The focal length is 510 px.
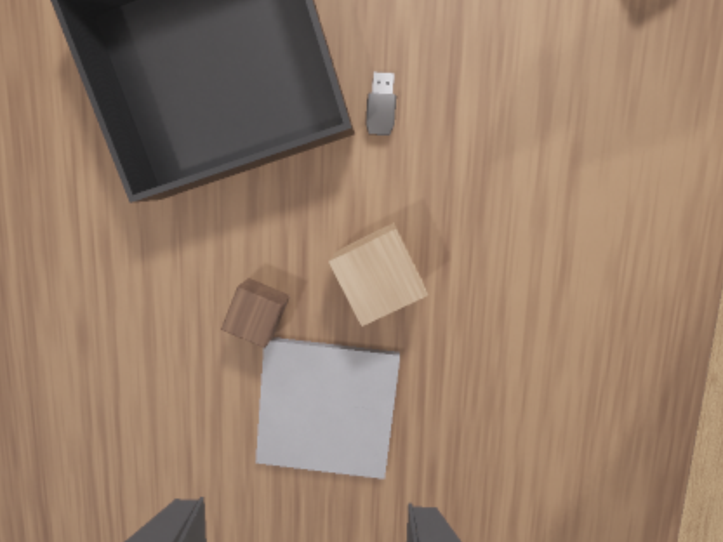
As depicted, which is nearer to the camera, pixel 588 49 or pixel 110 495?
pixel 588 49

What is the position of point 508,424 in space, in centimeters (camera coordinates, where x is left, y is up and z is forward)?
(-9.9, -10.4, 34.6)

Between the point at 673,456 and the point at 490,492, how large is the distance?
12.3 centimetres

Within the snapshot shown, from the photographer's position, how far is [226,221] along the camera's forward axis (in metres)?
0.33

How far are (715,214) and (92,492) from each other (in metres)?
0.46

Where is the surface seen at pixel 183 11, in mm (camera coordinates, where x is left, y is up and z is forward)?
(105, 153, 304)

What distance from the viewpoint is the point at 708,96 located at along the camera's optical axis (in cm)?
30.5

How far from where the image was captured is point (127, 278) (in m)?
0.34

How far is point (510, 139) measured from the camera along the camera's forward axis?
0.31m

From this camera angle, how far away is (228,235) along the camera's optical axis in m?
0.33

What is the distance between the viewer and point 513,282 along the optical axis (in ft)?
1.08

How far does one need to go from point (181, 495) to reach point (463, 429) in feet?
0.68

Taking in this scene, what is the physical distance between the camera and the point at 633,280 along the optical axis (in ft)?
1.07

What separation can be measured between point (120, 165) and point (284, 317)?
0.437ft

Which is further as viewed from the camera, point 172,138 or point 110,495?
point 110,495

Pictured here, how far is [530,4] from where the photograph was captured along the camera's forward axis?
30.0cm

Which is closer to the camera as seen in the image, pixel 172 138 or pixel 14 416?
pixel 172 138
